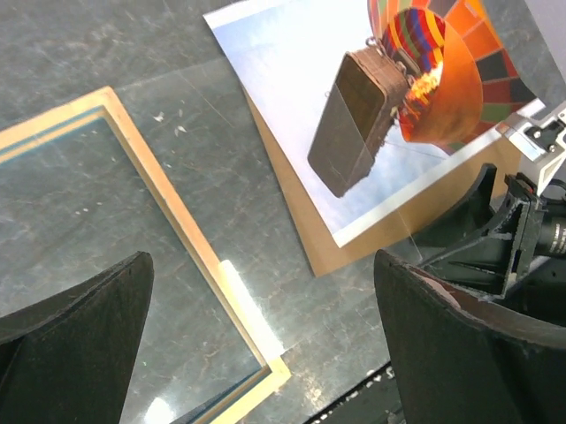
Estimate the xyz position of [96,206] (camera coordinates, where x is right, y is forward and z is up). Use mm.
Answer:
(-178, 356, 5)

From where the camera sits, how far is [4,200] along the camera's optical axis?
0.331m

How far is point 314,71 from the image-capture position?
45.6cm

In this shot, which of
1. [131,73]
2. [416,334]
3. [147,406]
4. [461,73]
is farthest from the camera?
[461,73]

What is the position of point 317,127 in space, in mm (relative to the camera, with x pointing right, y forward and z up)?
(39, 446, 98)

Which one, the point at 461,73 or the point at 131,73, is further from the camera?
the point at 461,73

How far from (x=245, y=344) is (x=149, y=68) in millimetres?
302

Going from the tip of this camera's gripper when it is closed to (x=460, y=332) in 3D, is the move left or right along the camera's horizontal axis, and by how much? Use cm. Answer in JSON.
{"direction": "right", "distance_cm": 4.7}

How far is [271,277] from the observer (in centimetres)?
40.4

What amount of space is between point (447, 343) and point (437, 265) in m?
0.305

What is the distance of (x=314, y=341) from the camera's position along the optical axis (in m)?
0.410

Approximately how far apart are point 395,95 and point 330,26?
119mm

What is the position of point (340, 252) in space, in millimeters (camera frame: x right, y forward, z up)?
(64, 432, -45)

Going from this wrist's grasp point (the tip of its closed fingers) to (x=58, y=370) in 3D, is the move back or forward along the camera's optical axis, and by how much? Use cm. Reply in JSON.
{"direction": "back", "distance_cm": 7.0}

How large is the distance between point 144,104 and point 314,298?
0.271 meters

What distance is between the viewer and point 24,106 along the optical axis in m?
0.348

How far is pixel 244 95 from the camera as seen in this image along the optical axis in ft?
1.393

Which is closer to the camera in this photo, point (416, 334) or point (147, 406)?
point (416, 334)

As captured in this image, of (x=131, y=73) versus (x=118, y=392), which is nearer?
(x=118, y=392)

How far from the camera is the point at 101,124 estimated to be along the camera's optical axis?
0.367 m

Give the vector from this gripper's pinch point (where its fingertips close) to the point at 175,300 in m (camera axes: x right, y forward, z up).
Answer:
(-0.097, 0.219, -0.068)

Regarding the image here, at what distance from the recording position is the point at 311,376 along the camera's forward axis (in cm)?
40.3

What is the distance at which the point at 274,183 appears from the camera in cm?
42.1

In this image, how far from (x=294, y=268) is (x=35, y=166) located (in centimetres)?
27.2

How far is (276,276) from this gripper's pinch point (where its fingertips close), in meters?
0.262

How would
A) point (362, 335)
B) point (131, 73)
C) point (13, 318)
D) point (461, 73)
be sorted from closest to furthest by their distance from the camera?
point (13, 318) → point (131, 73) → point (362, 335) → point (461, 73)

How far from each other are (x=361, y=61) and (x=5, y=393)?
1.620 feet
